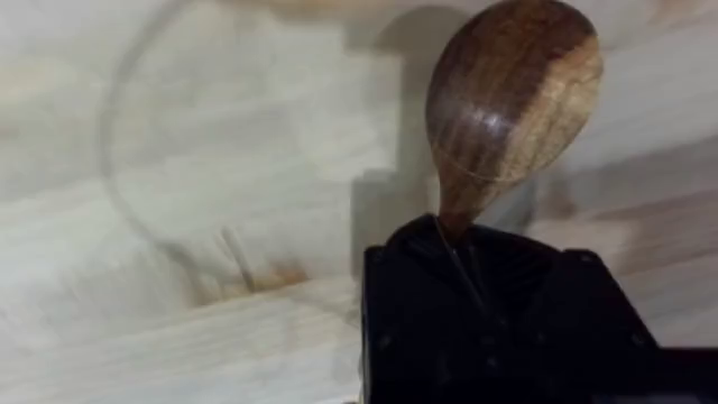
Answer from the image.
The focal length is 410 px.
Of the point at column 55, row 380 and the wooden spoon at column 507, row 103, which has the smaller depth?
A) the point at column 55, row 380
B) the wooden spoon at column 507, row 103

B

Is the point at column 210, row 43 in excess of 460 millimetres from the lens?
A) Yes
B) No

B

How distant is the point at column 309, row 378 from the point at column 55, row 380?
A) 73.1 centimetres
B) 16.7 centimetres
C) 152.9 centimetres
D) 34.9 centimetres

B

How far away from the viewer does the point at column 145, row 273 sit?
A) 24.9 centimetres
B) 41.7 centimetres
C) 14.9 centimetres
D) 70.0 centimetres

A

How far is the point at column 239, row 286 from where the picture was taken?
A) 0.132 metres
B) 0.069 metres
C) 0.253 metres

C

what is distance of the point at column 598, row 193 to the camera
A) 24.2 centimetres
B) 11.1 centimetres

A

